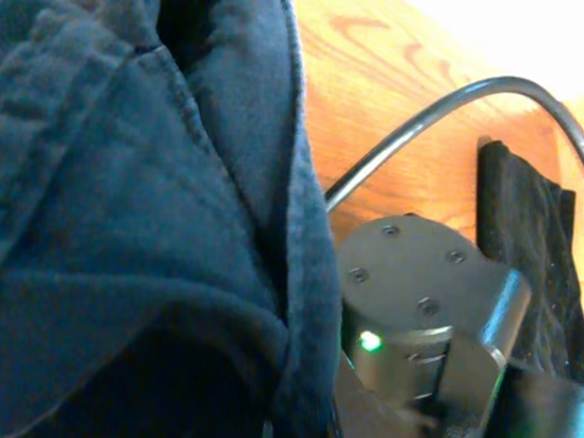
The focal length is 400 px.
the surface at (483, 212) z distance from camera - 0.61 m
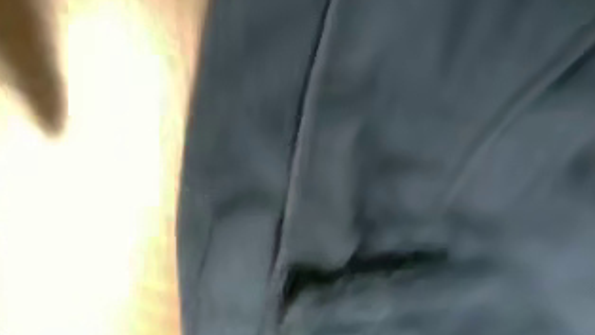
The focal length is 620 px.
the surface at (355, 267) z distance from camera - 0.14 m
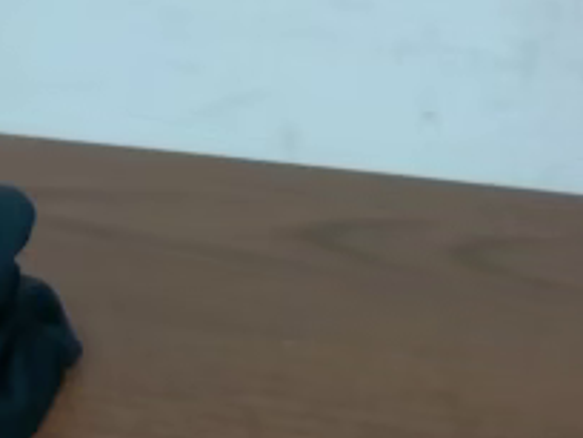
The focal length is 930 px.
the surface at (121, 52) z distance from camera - 0.60 m
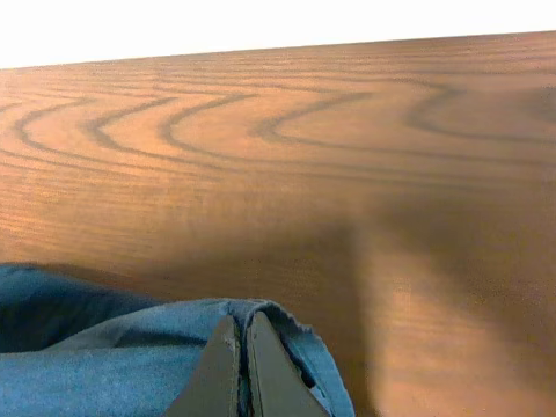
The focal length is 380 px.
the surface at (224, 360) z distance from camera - 0.07 m
